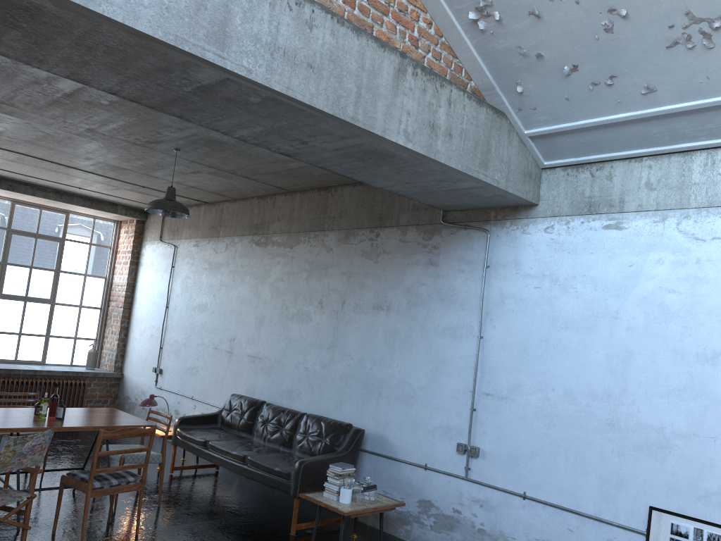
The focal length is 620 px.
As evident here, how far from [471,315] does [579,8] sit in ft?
9.77

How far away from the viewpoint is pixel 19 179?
10175mm

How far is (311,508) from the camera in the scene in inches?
280

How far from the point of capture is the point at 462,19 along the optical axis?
483 cm

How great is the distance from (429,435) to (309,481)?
4.24 feet

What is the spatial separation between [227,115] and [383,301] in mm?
3362

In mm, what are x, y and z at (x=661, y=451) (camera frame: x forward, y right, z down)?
(4786, 2307, 1390)

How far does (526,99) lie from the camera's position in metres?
5.26

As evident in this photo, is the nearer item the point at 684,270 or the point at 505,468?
the point at 684,270

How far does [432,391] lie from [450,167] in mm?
2531

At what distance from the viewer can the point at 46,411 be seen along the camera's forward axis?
238 inches

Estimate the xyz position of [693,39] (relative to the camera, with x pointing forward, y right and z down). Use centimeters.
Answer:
(418, 223, -154)

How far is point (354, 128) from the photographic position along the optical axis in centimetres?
428

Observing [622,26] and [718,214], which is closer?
[622,26]

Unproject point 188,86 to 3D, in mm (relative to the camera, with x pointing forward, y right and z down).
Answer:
(3855, -1063, -1132)

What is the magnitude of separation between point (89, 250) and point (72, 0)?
386 inches

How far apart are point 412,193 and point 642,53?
7.54 feet

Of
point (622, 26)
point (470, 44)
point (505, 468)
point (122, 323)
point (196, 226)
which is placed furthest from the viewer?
point (122, 323)

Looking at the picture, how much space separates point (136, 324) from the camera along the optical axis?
11444 mm

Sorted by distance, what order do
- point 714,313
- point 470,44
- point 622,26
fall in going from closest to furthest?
1. point 622,26
2. point 714,313
3. point 470,44

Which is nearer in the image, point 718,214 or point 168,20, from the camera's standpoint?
point 168,20

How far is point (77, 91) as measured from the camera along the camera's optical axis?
5575mm

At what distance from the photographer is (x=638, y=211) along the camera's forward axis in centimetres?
520
